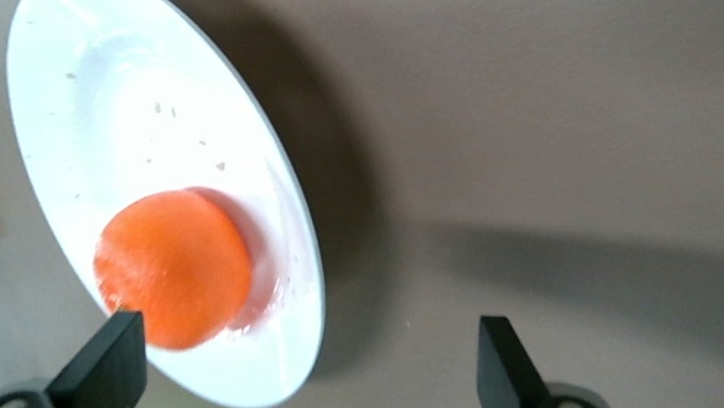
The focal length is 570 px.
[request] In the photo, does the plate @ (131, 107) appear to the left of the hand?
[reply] Yep
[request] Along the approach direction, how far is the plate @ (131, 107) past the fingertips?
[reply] 14.0 cm
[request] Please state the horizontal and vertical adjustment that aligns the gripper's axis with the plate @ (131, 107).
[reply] 10.4 cm to the left, then 5.1 cm up
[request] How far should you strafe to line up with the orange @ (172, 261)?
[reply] 6.8 cm to the left
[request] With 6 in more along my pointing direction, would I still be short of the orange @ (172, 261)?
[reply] Nope
